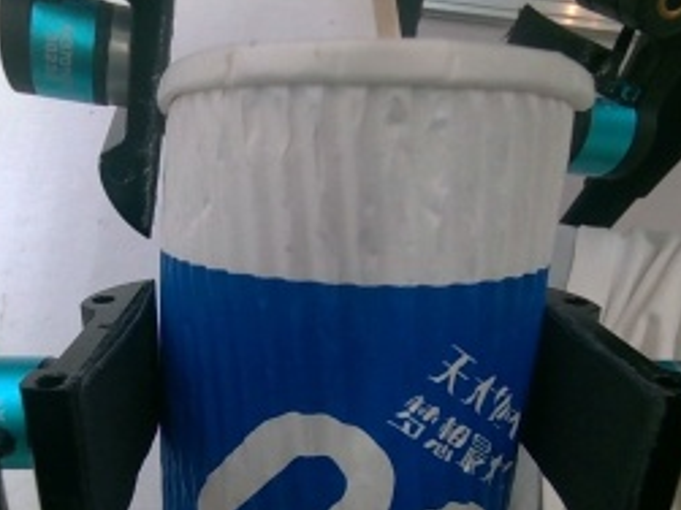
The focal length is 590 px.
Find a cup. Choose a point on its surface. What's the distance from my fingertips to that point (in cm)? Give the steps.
Where the fingertips would meet: pixel (329, 355), depth ≈ 11.4 cm
Cup: pixel (364, 155), depth ≈ 6.5 cm
Forward = object depth − fingertip depth = 6.5 − 11.4 = -4.9 cm
Right of the fingertips ≈ 0.0 cm
Down from the fingertips ≈ -2.5 cm
Distance = √(forward² + right² + down²) = √((-4.9)² + 0.0² + (-2.5)²) = 5.5 cm
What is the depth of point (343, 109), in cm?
6.4
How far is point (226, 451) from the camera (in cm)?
7.9
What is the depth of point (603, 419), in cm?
7.8
